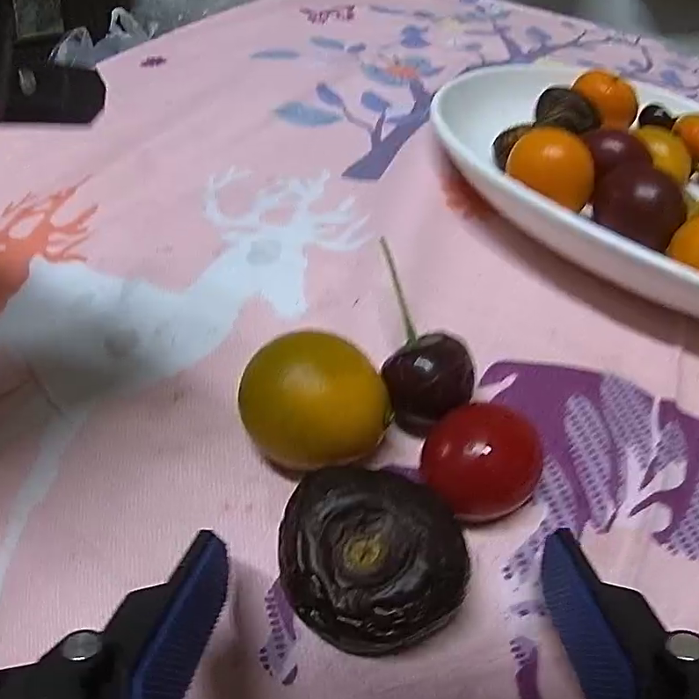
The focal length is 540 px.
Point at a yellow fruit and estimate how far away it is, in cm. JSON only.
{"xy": [313, 397], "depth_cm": 13.3}
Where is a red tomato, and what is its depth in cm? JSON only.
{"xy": [480, 459], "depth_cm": 13.0}
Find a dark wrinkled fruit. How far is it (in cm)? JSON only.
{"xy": [374, 573], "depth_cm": 11.3}
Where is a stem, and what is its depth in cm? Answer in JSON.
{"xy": [400, 297], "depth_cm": 19.3}
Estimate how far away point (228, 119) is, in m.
0.295
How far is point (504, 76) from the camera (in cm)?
29.3
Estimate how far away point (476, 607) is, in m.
0.128
